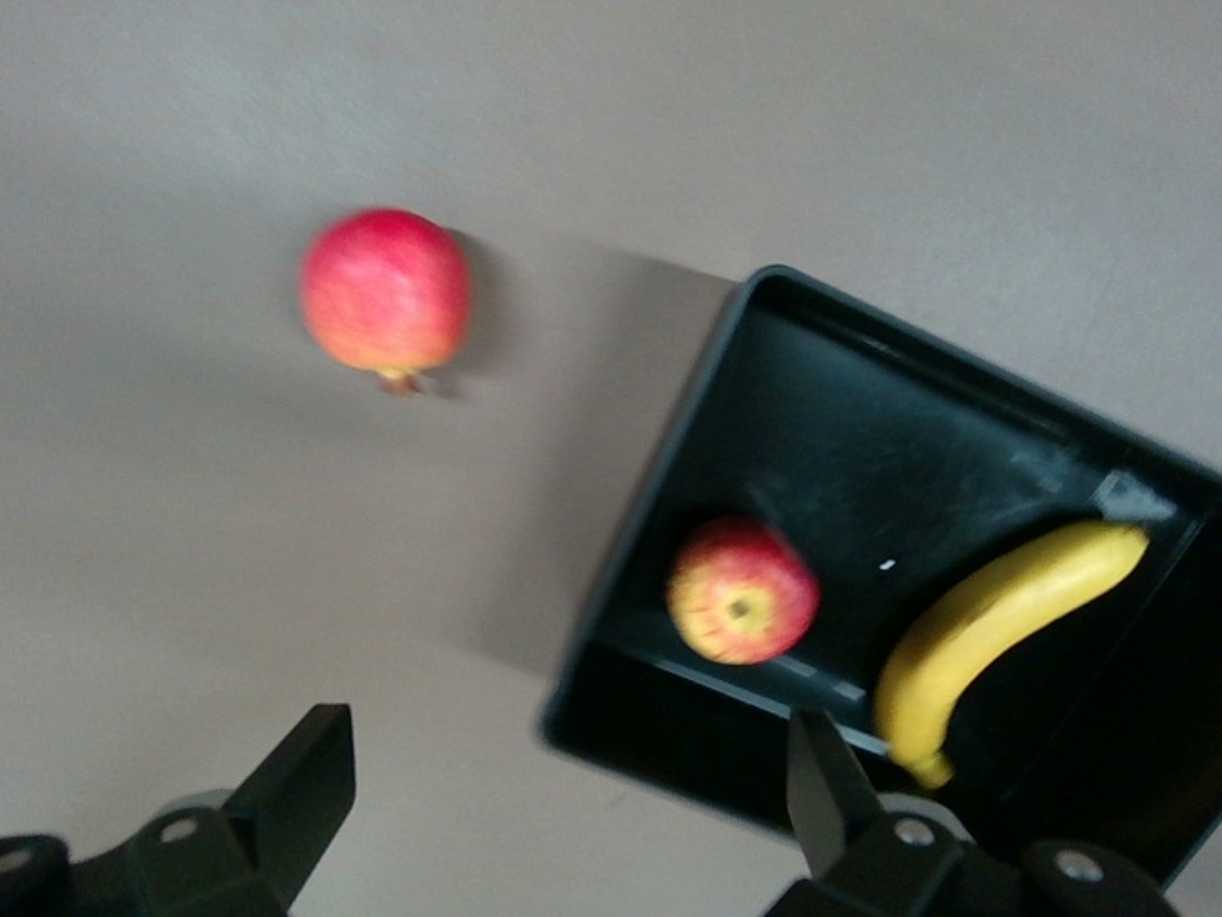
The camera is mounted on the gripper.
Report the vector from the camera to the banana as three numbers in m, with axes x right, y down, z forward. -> (0.237, 0.051, 0.383)
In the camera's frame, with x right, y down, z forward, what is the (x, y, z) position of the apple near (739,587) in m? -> (0.060, 0.059, 0.360)
